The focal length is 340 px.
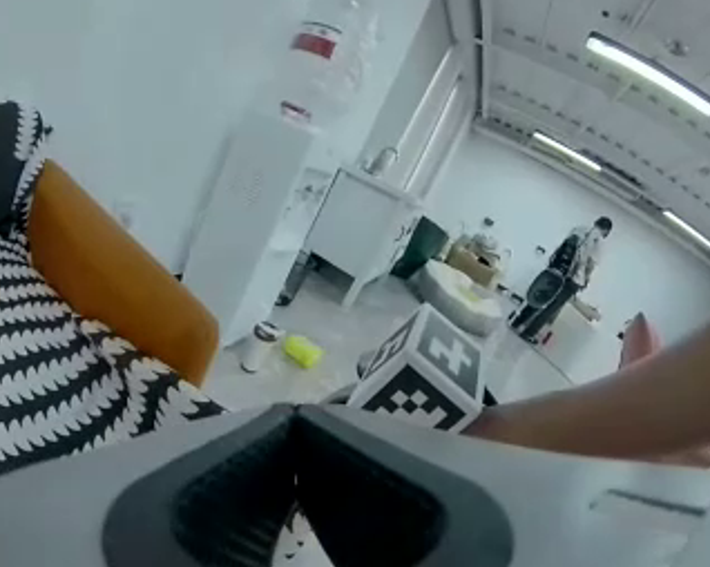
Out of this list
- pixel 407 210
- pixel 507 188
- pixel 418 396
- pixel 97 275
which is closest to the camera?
pixel 418 396

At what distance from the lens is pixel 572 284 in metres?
3.864

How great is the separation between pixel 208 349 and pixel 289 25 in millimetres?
1134

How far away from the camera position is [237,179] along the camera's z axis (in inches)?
45.10

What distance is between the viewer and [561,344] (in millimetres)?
4154

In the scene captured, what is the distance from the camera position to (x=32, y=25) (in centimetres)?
35.3

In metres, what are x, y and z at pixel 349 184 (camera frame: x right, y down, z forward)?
(-0.029, -0.701, 2.321)

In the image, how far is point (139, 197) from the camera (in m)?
0.860

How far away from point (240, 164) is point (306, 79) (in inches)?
15.44

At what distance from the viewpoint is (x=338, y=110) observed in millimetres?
1134

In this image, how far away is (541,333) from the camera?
4.343m

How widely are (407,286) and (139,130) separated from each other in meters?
3.285

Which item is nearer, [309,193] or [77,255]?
[77,255]

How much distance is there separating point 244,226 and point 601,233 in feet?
14.169

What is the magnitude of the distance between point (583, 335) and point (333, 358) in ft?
12.129

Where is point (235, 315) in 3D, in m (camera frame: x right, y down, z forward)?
(-0.453, 0.131, 1.240)

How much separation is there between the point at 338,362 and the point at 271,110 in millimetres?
1251

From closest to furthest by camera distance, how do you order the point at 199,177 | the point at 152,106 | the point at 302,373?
1. the point at 152,106
2. the point at 199,177
3. the point at 302,373

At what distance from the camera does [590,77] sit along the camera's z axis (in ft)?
11.317

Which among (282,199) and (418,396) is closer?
(418,396)

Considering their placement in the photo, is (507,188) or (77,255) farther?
(507,188)

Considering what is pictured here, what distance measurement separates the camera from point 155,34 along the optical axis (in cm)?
60.5

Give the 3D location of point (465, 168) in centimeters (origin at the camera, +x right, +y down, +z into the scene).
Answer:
(218.1, -216.8, 625.8)
